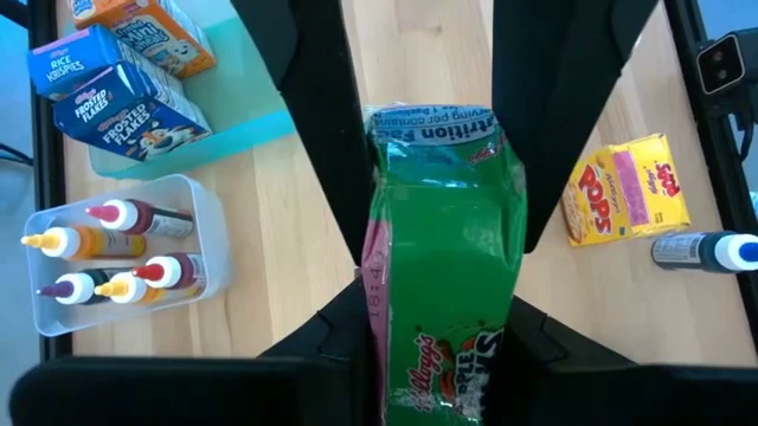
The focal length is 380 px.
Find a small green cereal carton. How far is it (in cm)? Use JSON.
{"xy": [444, 225], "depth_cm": 6.3}
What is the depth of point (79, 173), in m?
0.46
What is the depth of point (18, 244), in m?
1.39
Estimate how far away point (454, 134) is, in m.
0.08
